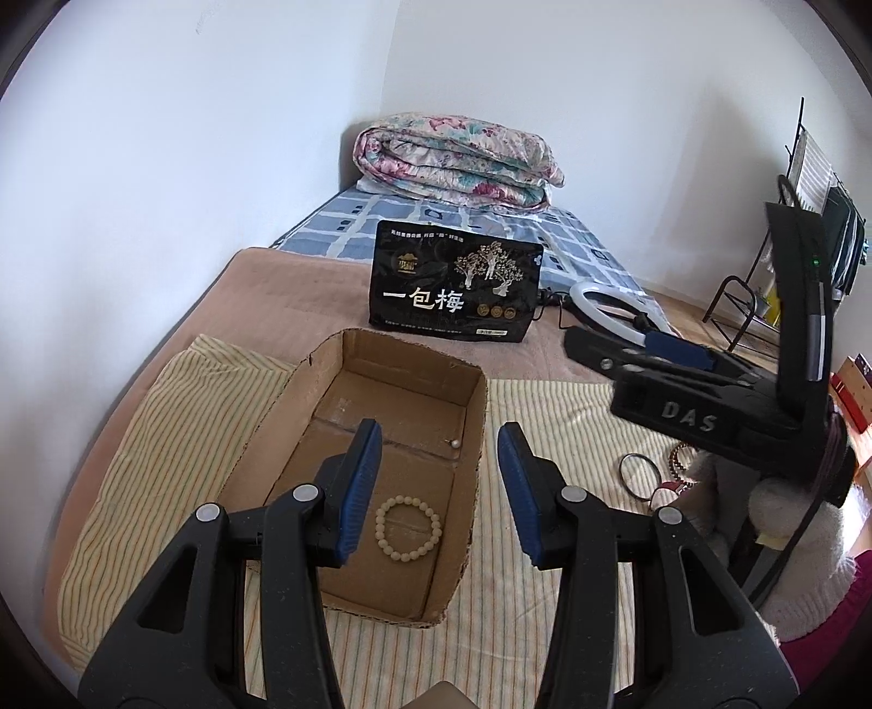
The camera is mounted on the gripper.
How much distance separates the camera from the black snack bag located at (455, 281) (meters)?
0.460 m, roughly.
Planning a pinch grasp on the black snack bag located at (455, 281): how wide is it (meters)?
That'd be about 0.151 m.
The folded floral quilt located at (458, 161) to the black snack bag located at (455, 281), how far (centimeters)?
roughly 79.2 cm
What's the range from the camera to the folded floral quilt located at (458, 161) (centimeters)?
It's 103.7 cm away.
